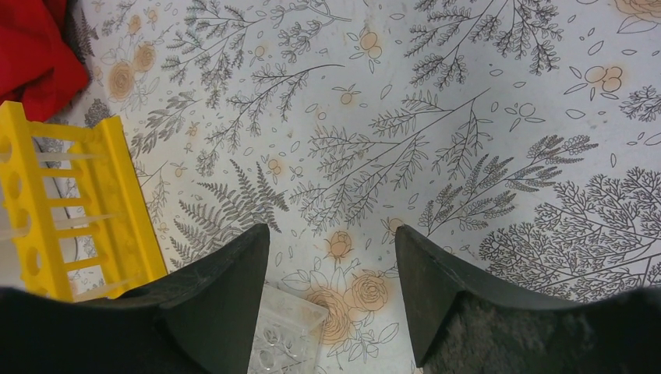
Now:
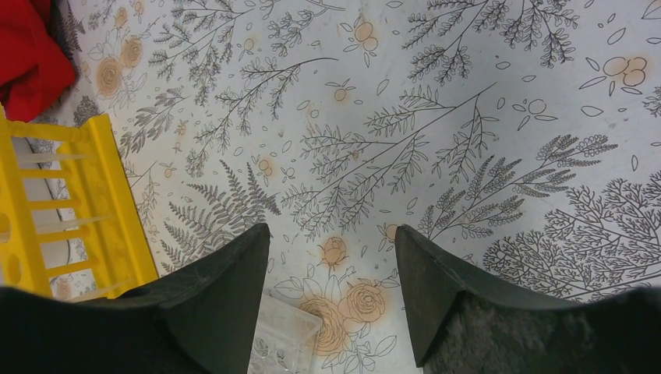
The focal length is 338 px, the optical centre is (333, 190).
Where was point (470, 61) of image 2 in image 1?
[466, 69]
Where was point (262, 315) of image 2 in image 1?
[270, 308]
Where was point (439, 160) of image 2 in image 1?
[438, 159]
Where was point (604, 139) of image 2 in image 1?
[586, 138]
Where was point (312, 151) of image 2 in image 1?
[319, 151]
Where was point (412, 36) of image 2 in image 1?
[414, 45]
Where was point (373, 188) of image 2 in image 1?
[377, 184]
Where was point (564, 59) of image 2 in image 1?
[550, 68]
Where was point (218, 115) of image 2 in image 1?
[229, 117]
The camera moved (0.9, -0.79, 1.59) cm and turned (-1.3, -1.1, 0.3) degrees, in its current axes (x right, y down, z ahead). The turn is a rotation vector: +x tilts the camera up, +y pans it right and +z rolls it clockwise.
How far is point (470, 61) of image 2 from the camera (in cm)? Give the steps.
Match in image 1: (466, 69)
Lens distortion: small
With the camera's turn undone = (466, 69) rotated by (1.3, 1.1, -0.3) degrees = (474, 59)
Parallax in x = 474 − 470 = 4 px, too small to triangulate
Depth ≈ 19.1 cm
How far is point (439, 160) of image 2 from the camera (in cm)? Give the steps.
Match in image 1: (438, 159)
Lens distortion: small
With the camera's turn undone = (438, 159) rotated by (1.3, 1.1, -0.3) degrees = (445, 150)
Parallax in y = 150 − 160 = -10 px
Pixels from centre = 150 − 190 = -40 px
Depth = (focal length × move down − pixels from centre × move ahead) / parallax = (338 × (-0.79) − (-40) × 1.59) / (-10) = (-267.02 − (-63.6)) / (-10) = -203.42 / (-10) = 20.3 cm
